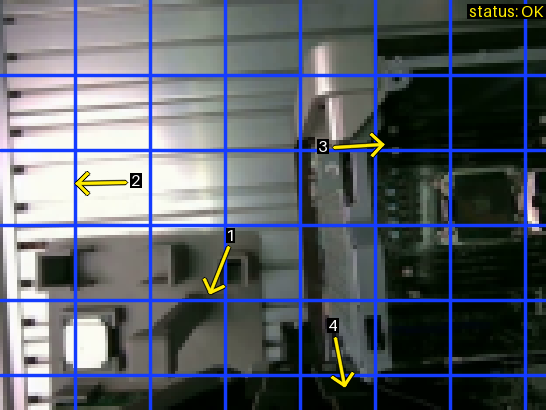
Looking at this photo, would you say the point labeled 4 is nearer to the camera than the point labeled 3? yes
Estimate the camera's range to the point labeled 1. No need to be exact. 14 inches
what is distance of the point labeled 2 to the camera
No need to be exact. 15 inches
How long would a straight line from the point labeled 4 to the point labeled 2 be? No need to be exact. 14 inches
